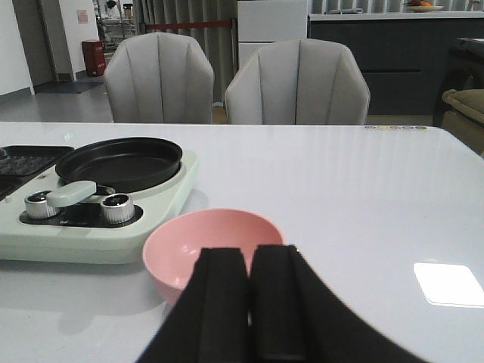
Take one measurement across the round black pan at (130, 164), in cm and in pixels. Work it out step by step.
True span ≈ 16.1 cm
Edge pixels: (56, 167), (179, 163)
Span in the image = √((179 - 56)² + (167 - 163)²) = 123 px
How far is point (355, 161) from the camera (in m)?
0.681
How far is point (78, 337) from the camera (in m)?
0.328
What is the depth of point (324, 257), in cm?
42.2
